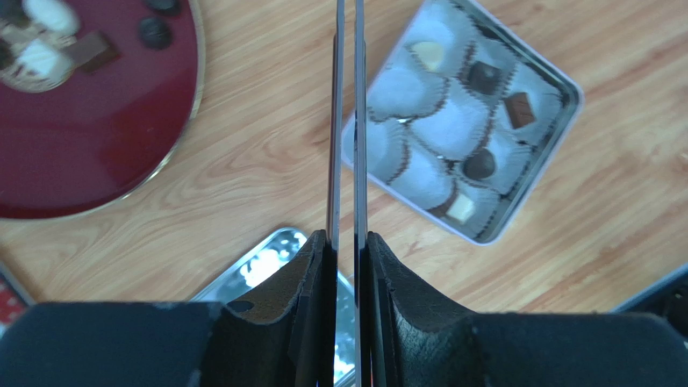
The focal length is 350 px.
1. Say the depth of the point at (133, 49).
31.8 centimeters
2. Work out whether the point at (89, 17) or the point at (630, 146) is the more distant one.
The point at (630, 146)
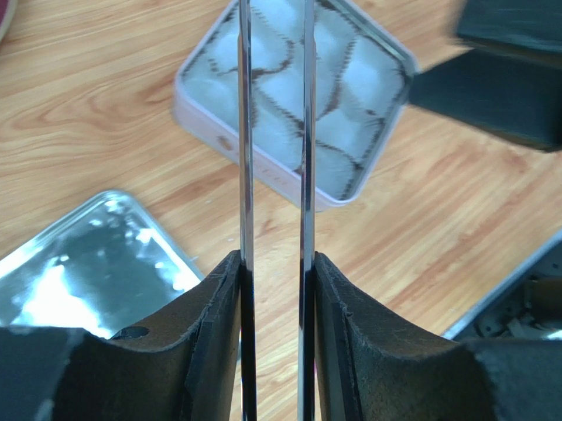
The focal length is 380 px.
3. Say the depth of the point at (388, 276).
40.7 centimeters
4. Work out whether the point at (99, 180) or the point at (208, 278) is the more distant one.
The point at (99, 180)
